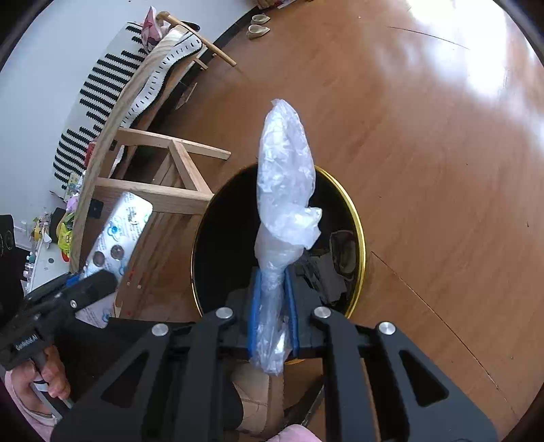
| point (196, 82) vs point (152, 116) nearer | Point (152, 116). |
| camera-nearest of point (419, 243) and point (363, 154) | Point (419, 243). |
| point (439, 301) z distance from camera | 31 cm. |
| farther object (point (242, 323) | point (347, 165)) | Point (347, 165). |
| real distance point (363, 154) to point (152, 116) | 110 cm. |
